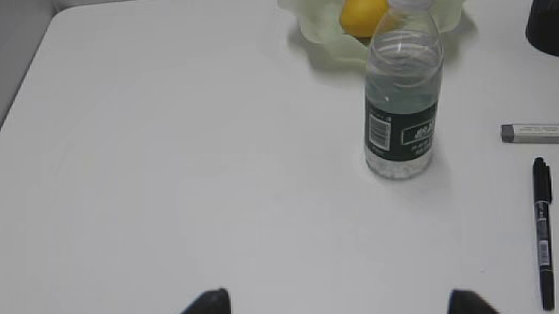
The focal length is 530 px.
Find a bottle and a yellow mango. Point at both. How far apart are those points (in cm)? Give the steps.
Bottle: at (406, 52), depth: about 36.6 cm
Yellow mango: at (363, 9), depth: about 55.4 cm
Gap in the image plane: about 9.4 cm
Depth gap = 55.4 - 36.6 = 18.8 cm
Straight-line distance = sqrt(gap in the image plane^2 + depth gap^2) = sqrt(9.4^2 + 18.8^2) = 21.0 cm
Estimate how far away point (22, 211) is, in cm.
45.8
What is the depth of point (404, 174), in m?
0.449
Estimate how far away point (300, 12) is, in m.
0.567
